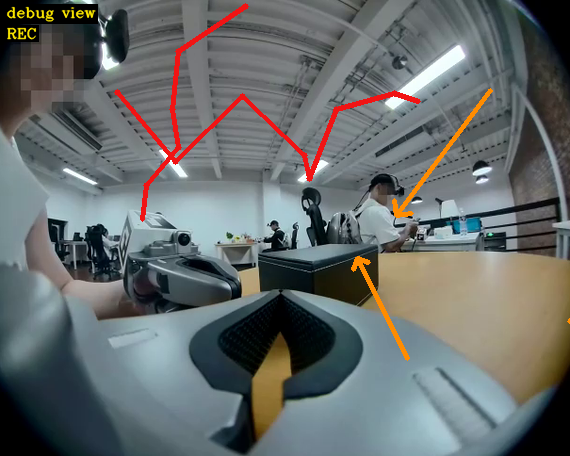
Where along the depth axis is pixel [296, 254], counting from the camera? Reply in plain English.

0.25 m, roughly.

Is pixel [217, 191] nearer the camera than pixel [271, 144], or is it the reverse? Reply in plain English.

Pretty sure it's pixel [271, 144].

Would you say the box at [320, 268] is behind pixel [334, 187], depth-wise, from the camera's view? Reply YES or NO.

NO

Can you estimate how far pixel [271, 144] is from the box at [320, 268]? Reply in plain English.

Just about 3.10 m.

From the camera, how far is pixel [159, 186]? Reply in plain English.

About 3.10 m.

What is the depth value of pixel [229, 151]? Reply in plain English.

Close to 2.84 m.

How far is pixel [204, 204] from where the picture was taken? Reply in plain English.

Looks like 3.39 m.

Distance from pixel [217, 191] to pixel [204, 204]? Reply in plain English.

Looks like 0.46 m.

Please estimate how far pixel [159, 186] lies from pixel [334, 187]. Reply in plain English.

roughly 5.16 m

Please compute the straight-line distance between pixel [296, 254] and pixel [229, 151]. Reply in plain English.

Looks like 3.38 m.

